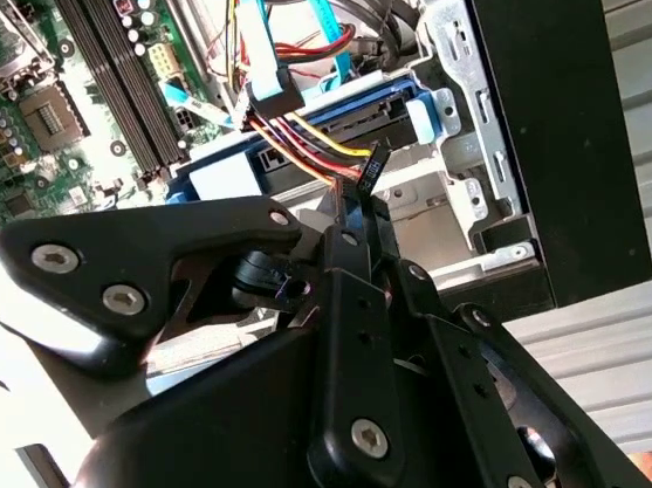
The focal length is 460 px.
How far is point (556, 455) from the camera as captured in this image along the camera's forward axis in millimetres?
92

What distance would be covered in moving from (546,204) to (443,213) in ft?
0.482

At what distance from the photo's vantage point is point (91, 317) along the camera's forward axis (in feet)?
0.215

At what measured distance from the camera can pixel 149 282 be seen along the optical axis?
76mm

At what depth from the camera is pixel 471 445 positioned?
2.82 inches

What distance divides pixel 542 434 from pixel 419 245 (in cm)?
18.6

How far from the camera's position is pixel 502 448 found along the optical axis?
7.3cm

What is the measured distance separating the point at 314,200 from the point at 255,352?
0.127 m

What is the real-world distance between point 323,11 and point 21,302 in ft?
0.614

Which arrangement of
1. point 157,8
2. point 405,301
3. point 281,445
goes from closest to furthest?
point 281,445
point 405,301
point 157,8

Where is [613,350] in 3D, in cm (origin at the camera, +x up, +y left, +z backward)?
(-8.6, -23.4, -37.3)

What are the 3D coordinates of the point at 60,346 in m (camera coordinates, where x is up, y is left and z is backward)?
(-0.015, 0.039, -0.067)

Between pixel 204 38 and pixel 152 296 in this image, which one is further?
pixel 204 38

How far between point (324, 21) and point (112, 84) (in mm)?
190

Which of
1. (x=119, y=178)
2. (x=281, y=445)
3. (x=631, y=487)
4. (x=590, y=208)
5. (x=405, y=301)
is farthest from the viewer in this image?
(x=119, y=178)

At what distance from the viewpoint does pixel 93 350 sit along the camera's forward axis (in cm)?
6.6

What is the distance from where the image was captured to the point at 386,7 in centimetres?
24.7

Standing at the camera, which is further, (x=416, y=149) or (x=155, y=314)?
(x=416, y=149)

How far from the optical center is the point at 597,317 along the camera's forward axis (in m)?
0.366

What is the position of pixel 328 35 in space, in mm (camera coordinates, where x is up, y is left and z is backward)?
(97, -1, -215)

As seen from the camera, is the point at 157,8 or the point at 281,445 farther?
the point at 157,8

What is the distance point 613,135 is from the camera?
0.154m

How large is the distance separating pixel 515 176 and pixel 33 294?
0.507ft
